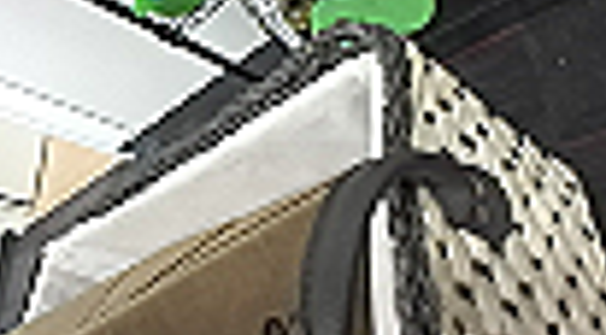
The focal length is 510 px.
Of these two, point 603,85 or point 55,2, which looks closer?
point 603,85

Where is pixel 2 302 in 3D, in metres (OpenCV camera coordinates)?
(-1.749, 0.794, 2.865)

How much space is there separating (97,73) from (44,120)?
0.36 m

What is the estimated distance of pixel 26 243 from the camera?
291.9 cm

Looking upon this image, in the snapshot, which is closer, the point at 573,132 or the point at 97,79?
the point at 573,132

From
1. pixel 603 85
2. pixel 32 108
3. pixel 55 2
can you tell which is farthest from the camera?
pixel 32 108

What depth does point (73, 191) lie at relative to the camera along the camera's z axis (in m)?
2.70

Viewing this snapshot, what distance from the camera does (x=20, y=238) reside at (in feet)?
9.81

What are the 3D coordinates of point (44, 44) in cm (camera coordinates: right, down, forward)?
(-84.2, -40.1, 156.7)

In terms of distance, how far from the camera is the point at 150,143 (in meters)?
2.08

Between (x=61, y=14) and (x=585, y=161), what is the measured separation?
139.8cm

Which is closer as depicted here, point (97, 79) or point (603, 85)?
point (603, 85)

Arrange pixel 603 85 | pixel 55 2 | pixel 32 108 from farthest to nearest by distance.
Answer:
pixel 32 108 > pixel 55 2 > pixel 603 85

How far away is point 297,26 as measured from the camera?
1138 millimetres

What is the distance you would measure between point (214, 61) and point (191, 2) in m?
0.17

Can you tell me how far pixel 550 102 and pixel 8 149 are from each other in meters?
2.91

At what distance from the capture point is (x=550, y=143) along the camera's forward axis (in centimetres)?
101.1

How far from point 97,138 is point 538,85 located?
1.65 m

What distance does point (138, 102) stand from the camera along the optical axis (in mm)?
1904

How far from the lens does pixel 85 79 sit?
1753 mm

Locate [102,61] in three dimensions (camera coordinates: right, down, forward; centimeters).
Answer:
(-68.5, -36.2, 167.8)

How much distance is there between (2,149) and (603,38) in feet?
9.82

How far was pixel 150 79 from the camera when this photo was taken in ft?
5.88
